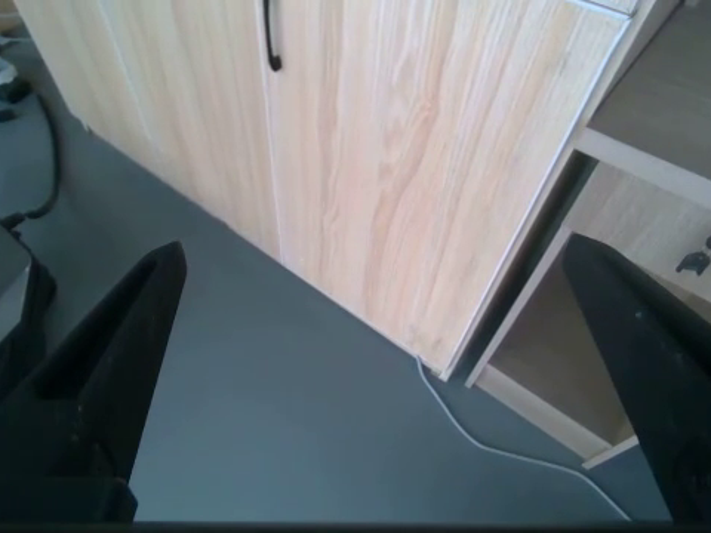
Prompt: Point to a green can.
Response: I can't spot any green can.

